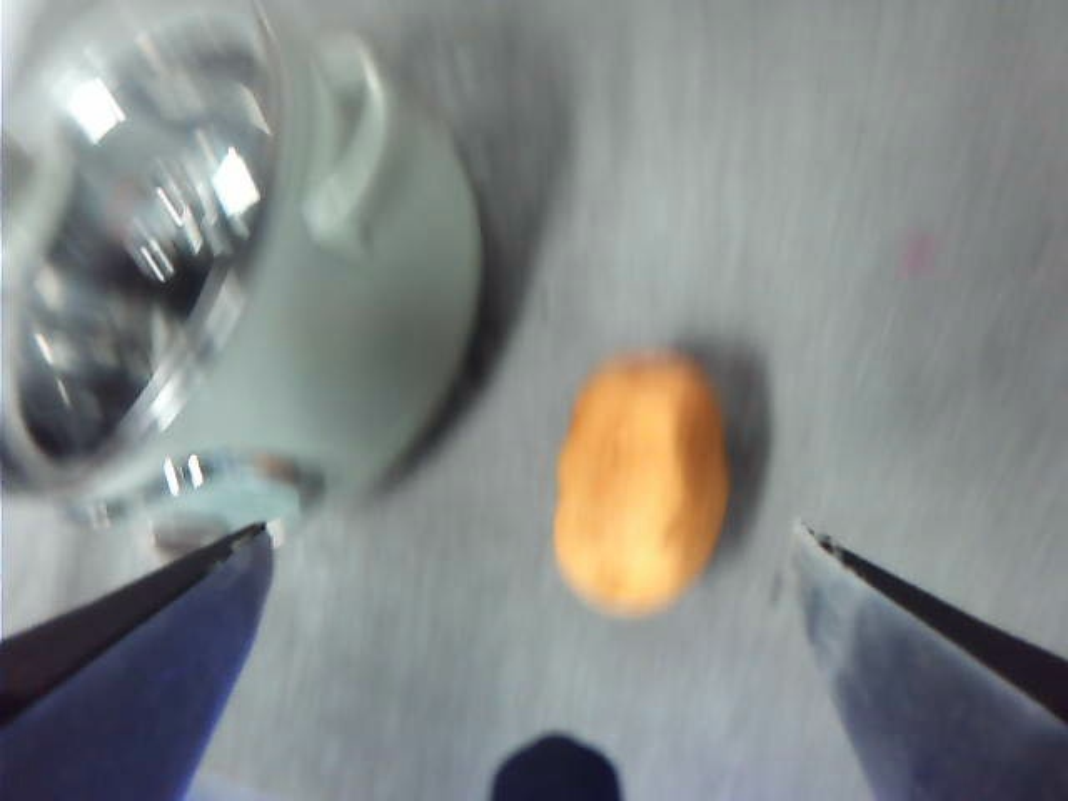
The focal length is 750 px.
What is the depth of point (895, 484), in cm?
26.2
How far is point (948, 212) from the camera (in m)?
0.27
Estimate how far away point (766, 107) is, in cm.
32.2
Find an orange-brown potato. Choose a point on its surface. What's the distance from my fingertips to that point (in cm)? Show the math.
Where the fingertips would meet: at (546, 543), depth ≈ 13.4 cm
Orange-brown potato: at (643, 458), depth ≈ 26.0 cm
Ahead = object depth − fingertip depth = 26.0 − 13.4 = 12.6 cm
Right of the fingertips ≈ 3.3 cm
Down from the fingertips ≈ -0.5 cm
Straight-line distance = √(ahead² + right² + down²) = √(12.6² + 3.3² + (-0.5)²) = 13.0 cm
